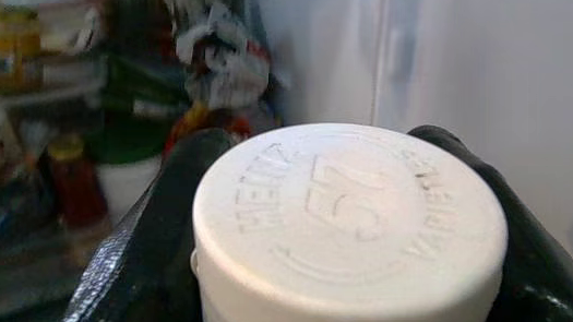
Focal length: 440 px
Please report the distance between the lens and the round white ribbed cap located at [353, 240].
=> Its depth is about 55 mm.
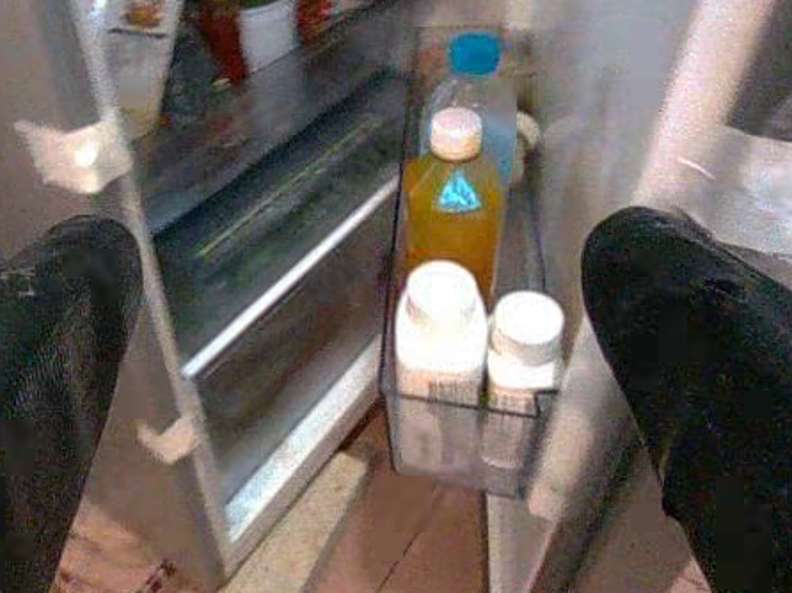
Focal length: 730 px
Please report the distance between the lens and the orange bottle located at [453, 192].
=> Its depth is about 428 mm.
